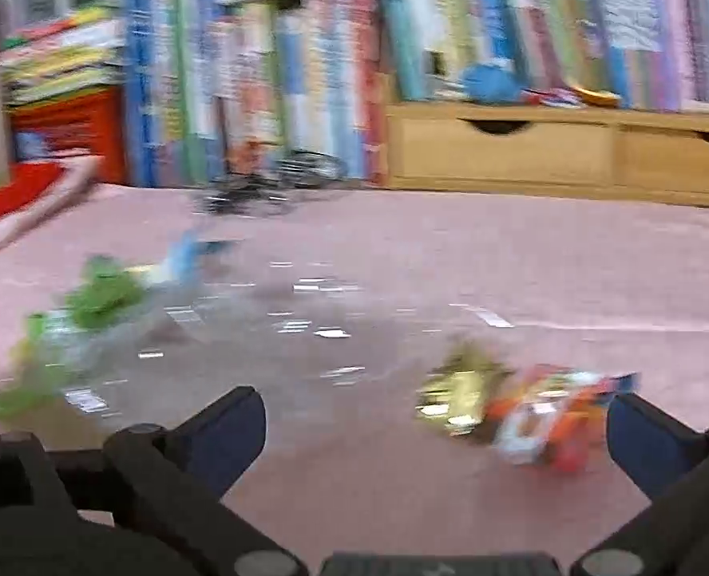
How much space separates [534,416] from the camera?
25.6cm

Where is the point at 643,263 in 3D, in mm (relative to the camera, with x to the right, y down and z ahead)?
(222, -17, 419)

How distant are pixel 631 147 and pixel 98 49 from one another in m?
0.68

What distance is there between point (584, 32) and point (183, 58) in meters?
0.49

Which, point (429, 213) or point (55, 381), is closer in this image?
point (55, 381)

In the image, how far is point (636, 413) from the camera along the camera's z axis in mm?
108

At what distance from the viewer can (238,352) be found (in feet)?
0.85

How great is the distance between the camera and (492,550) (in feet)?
0.70

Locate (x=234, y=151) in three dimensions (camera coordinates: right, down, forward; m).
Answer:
(-0.161, -0.177, 0.757)

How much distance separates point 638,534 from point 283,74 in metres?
0.73

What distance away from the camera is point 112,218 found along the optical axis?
64.6 centimetres

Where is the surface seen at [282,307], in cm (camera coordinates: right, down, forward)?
(-3.4, 0.9, 28.0)

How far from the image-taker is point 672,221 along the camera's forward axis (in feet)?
1.61

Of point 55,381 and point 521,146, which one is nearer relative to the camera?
point 55,381

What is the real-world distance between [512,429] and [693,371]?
0.414 feet

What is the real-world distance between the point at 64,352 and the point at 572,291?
0.33m

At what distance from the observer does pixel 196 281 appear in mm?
285

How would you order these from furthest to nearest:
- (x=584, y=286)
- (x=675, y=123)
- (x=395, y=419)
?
(x=675, y=123)
(x=584, y=286)
(x=395, y=419)

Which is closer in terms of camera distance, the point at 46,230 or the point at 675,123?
the point at 675,123

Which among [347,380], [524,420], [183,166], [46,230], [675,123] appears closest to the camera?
[524,420]

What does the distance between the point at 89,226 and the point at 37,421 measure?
1.333ft

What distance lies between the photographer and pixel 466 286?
0.42 meters

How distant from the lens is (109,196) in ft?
2.39
